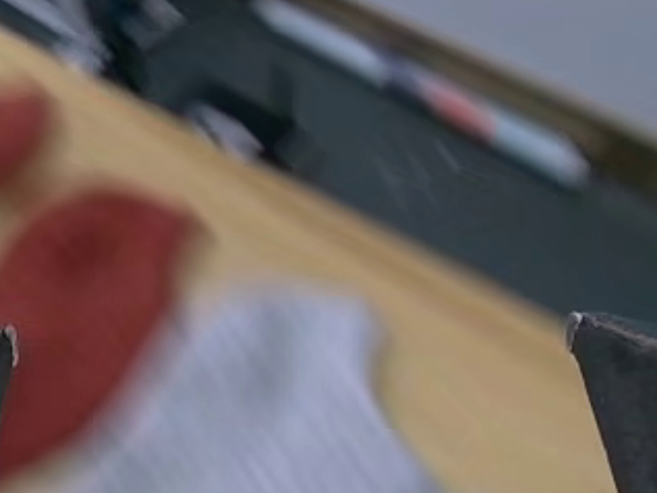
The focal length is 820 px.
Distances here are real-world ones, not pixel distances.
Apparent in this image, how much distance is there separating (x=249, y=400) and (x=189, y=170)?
0.093 metres

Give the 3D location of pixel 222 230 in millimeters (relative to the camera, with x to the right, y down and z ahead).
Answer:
(-36, -5, 274)

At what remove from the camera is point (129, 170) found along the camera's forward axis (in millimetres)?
292

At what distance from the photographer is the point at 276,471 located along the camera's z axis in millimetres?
222

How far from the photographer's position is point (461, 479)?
21.9 cm

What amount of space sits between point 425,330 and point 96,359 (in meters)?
0.101

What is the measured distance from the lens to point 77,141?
30.4 centimetres

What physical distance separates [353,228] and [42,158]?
0.405 feet

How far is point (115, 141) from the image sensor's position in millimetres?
301

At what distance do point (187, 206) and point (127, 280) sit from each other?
0.119 ft

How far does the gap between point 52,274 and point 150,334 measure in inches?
1.66

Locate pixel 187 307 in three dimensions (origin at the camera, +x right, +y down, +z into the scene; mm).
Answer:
(-45, 19, 255)

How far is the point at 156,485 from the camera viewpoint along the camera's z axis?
21.9 centimetres

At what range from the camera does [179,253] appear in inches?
10.51

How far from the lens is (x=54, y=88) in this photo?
0.322 meters

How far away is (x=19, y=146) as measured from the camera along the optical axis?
29.9 centimetres

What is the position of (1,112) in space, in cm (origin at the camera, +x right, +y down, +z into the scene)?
(-12.5, -5.1, 29.9)
